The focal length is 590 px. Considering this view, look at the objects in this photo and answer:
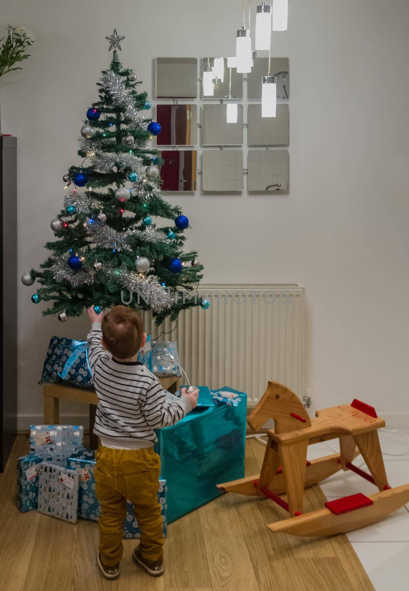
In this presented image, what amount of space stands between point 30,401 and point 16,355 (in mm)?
284

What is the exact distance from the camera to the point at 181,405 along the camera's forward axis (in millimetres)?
2121

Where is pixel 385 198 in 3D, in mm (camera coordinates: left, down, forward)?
(-1053, -561, 3445)

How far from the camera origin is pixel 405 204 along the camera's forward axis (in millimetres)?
3453

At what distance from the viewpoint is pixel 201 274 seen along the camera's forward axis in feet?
10.8

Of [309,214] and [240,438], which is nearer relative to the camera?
[240,438]

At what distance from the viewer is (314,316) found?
3.49 meters

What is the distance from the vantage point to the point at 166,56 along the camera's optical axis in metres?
3.26

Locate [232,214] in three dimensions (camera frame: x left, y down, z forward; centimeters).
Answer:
(-16, -47, 340)

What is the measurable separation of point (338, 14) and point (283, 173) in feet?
3.01

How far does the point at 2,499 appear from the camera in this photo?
266cm

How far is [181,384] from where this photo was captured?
3.43 metres

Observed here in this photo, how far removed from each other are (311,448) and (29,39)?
8.64 ft

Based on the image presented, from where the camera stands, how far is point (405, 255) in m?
3.49

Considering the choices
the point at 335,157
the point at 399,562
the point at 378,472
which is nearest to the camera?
the point at 399,562

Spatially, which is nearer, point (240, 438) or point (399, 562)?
point (399, 562)

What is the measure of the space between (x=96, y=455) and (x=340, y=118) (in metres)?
2.32

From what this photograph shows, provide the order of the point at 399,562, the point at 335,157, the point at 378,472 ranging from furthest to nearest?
the point at 335,157 > the point at 378,472 > the point at 399,562

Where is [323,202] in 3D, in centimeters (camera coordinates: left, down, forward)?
(-69, -54, 343)

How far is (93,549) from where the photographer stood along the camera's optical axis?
229 centimetres

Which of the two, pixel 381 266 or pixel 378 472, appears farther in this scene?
pixel 381 266

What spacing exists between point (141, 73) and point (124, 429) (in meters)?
2.08

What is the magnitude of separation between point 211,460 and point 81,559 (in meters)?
0.69
